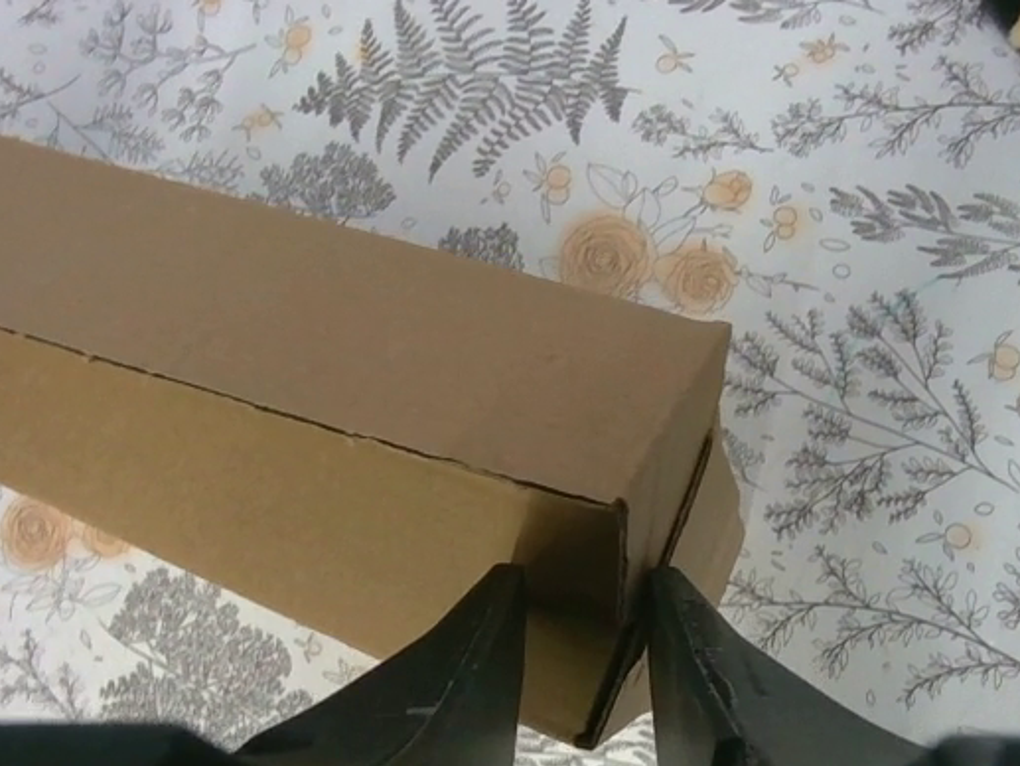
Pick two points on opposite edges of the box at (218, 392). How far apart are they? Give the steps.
True span ≈ 7.7 cm
Edges: (174, 564), (267, 207)
Apparent span = √((267 − 174)² + (564 − 207)²) = 369 px
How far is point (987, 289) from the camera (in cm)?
32.2
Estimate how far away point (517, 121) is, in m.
0.373
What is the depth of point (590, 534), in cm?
13.1
